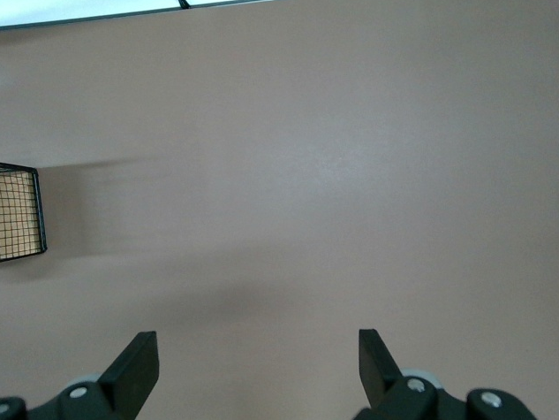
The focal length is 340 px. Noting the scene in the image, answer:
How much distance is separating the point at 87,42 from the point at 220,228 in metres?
0.423

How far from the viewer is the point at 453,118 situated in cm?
62.0

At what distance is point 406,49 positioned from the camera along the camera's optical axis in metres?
0.618

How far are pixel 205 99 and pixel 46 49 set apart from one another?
31.1 cm

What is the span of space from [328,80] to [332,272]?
35.2cm

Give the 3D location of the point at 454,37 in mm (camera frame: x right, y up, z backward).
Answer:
(319, 314, -616)

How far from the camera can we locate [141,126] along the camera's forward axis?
2.071ft

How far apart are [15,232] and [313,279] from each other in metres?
0.537

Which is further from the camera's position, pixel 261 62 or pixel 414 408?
pixel 261 62

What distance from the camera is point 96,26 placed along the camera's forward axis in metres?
0.628

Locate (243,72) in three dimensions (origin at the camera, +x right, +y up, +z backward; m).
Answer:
(-0.066, 0.252, -0.625)

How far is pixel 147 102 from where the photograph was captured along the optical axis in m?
0.630

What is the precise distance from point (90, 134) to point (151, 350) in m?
0.607

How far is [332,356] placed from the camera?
638 millimetres

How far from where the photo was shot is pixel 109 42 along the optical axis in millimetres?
628

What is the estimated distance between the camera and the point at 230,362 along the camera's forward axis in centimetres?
64.1

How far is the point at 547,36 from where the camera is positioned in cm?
61.2

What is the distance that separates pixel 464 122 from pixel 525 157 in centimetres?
13.0

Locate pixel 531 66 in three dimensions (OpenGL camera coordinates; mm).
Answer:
(458, 260, -614)

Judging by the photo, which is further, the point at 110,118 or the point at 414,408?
the point at 110,118

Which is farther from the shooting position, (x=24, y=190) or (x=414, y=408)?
(x=24, y=190)
